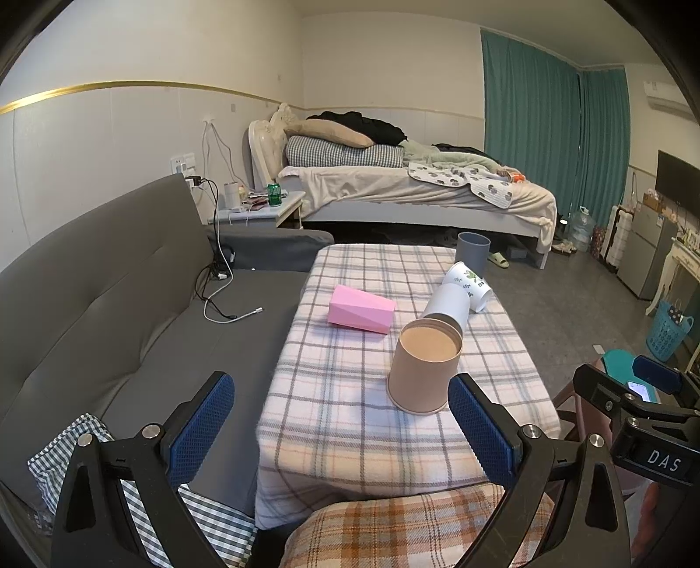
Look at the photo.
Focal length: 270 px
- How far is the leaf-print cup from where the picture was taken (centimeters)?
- 44.0 cm
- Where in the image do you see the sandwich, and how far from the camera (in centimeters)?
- no sandwich in this image
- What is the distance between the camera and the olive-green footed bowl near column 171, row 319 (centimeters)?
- not in view
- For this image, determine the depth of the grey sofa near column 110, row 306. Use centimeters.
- 53.3 cm
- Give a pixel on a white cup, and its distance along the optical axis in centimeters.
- column 446, row 306, 36.3 cm
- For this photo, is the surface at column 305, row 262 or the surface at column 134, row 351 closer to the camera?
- the surface at column 134, row 351
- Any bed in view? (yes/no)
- yes
